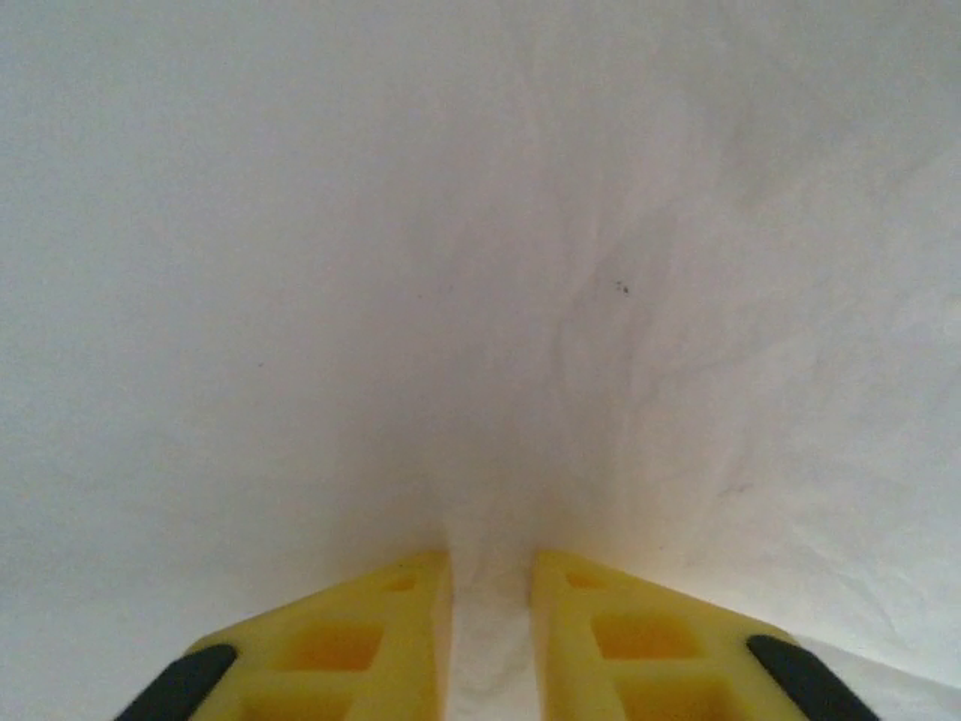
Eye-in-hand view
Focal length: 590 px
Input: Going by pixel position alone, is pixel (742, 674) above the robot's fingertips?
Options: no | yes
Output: no
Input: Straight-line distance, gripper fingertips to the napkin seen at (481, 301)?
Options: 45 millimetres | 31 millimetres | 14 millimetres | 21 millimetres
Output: 45 millimetres
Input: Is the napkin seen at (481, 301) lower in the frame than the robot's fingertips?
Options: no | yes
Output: no
